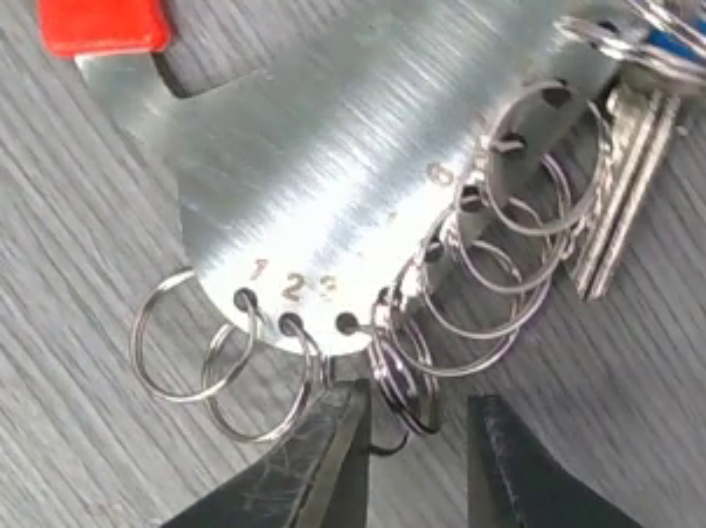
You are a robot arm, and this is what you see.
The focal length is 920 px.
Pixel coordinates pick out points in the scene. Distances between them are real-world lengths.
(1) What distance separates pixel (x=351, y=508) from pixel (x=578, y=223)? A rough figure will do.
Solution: 0.05 metres
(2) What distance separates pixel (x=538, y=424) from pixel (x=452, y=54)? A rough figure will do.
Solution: 0.06 metres
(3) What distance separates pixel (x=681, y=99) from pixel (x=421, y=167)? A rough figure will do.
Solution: 0.04 metres
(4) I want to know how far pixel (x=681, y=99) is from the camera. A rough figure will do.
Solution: 0.13 metres
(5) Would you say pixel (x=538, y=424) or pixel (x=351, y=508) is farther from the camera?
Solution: pixel (x=538, y=424)
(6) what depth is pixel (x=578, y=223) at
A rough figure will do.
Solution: 0.14 metres
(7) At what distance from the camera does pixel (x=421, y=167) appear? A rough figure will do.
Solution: 0.14 metres
